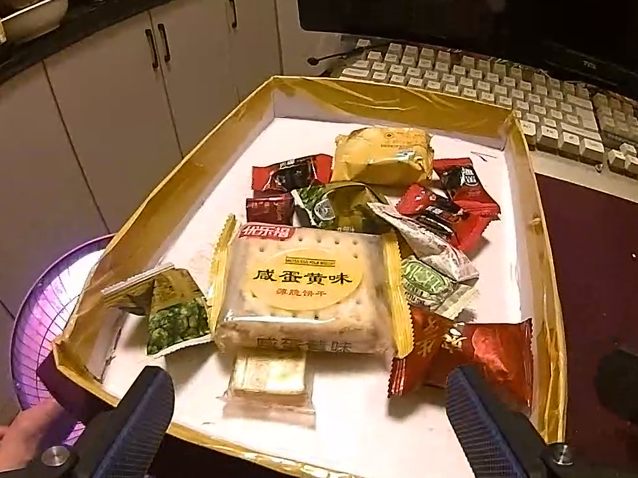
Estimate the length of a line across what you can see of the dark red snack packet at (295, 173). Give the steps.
Physical size ≈ 5.9 cm
Edge pixels: (251, 183), (331, 166)
Apparent size = √((331 − 251)² + (183 − 166)²) = 82 px
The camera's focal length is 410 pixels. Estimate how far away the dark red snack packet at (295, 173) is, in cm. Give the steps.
Depth = focal length × physical size / apparent size = 410 × 5.9 / 82 = 29.5 cm
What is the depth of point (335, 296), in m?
0.194
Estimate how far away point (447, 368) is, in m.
0.170
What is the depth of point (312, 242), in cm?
21.9
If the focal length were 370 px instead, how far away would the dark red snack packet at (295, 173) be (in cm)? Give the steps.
Depth = focal length × physical size / apparent size = 370 × 5.9 / 82 = 26.6 cm
